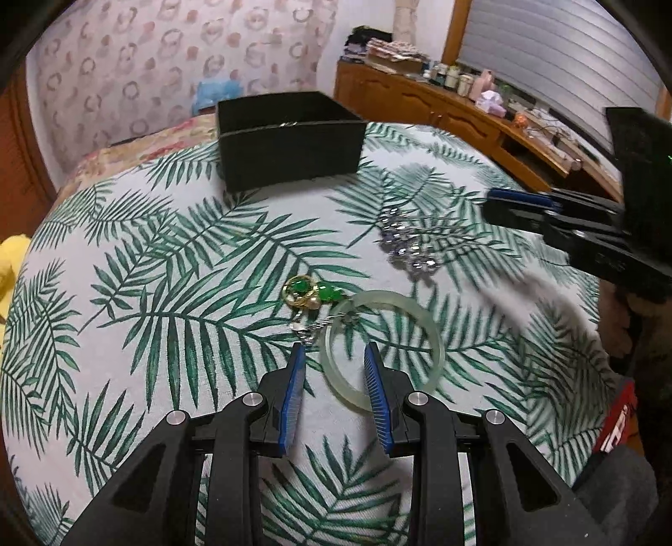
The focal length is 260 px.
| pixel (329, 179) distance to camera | 22.6 cm |
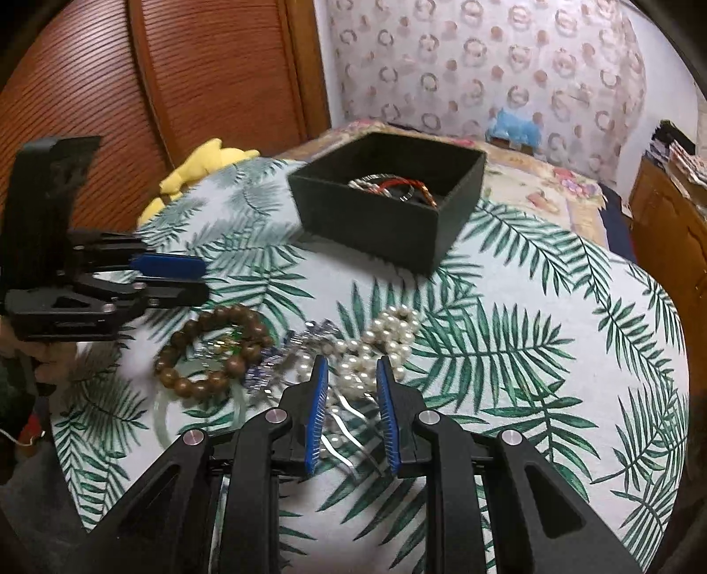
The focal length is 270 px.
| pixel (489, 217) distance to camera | 22.5 cm |
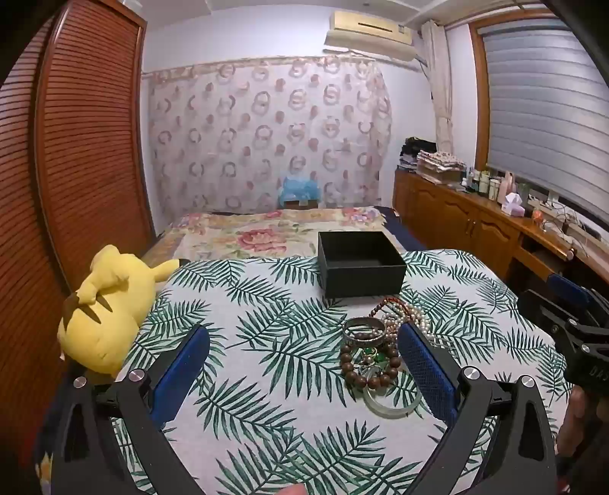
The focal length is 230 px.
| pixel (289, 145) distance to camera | 194.7 cm |
